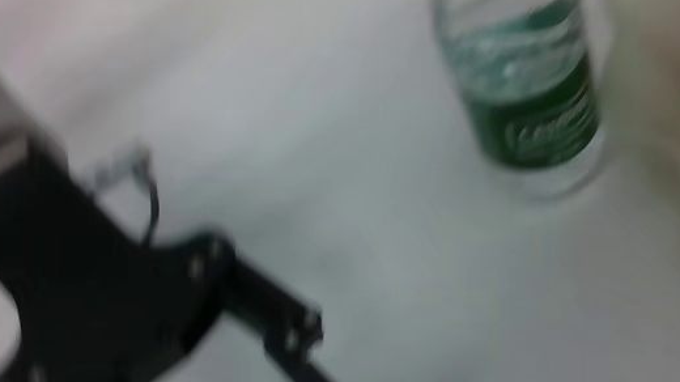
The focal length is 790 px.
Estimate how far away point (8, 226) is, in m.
0.283
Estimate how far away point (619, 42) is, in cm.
37.3
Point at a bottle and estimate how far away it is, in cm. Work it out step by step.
Location: (521, 66)
Edge pixels: (444, 61), (586, 43)
Apparent span = sqrt((586 - 444)^2 + (61 - 43)^2) = 143 px
Physical span ≈ 5.8 cm
Distance from the camera = focal length * physical span / apparent span = 790 * 5.8 / 143 = 32.0 cm
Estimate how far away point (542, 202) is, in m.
0.394
